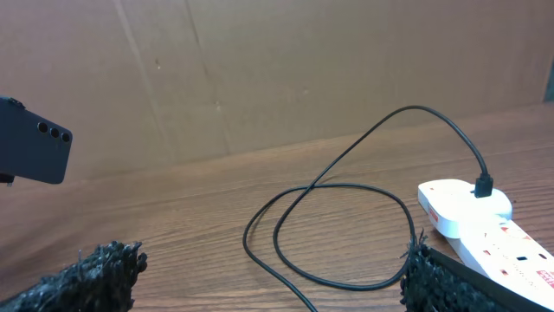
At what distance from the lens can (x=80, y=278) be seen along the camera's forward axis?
0.220ft

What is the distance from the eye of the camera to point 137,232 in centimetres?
45.9

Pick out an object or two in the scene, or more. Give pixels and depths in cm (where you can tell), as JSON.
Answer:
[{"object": "brown cardboard wall", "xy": [286, 69], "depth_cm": 58.0}, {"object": "cable", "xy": [346, 185]}]

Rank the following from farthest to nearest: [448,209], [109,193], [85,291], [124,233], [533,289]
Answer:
[109,193], [124,233], [448,209], [533,289], [85,291]

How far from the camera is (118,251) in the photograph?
8.4cm

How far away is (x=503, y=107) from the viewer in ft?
1.906

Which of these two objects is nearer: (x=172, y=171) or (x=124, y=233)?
(x=124, y=233)

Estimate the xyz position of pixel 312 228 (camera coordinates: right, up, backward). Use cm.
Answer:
(5.1, -10.0, -38.2)

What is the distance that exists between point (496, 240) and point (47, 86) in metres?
0.843

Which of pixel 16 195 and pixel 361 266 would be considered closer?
pixel 361 266

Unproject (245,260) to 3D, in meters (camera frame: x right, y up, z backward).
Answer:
(-0.037, -0.133, -0.354)

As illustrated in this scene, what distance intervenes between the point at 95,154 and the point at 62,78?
7.34 inches

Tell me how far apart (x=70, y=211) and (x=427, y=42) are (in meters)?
0.793

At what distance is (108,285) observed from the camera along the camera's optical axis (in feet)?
0.259

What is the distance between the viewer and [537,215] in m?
0.321

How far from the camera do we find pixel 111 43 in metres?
0.579

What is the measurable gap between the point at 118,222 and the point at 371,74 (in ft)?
1.842

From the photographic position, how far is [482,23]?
0.520 m
